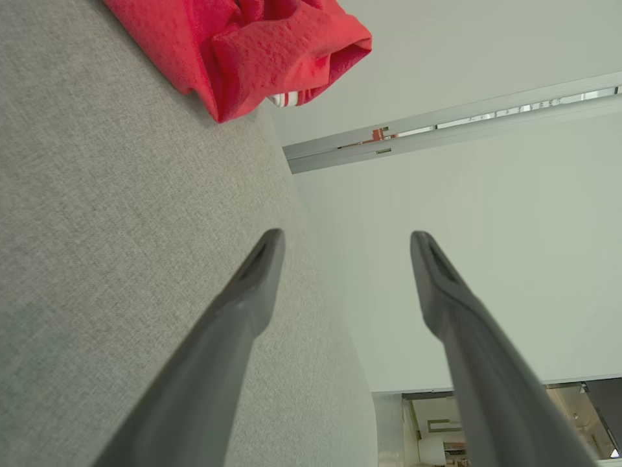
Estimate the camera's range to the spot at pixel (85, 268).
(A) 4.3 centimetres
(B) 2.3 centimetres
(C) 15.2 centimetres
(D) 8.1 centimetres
C
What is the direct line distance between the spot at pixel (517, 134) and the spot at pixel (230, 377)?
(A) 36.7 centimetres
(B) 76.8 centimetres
B
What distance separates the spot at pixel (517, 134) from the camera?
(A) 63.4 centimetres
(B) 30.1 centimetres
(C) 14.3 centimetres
A
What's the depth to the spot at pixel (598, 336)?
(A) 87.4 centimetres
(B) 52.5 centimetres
A
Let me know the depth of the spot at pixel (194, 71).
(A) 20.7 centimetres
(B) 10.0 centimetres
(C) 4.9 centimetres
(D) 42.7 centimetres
A
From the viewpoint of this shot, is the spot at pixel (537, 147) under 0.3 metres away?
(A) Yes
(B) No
B
